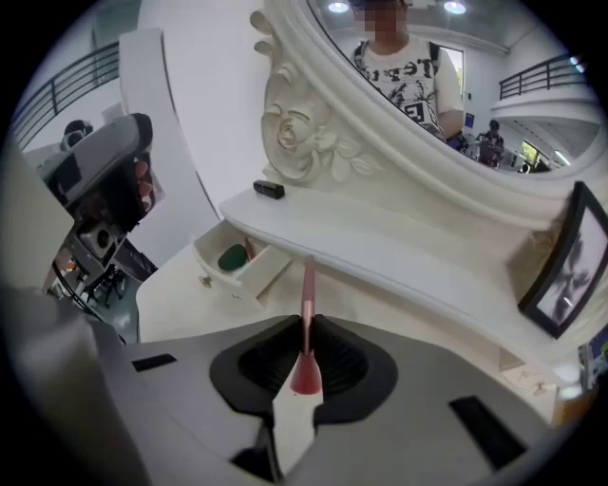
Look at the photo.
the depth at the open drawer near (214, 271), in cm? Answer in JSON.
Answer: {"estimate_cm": 16.2}
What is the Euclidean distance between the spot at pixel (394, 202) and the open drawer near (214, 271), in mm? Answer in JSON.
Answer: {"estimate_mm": 264}
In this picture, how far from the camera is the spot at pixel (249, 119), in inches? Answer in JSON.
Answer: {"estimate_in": 11.6}
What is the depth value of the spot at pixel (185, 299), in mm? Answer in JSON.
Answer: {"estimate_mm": 223}
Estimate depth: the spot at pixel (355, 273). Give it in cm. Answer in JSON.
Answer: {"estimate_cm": 13.5}
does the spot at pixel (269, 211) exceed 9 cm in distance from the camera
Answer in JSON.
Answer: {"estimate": true}
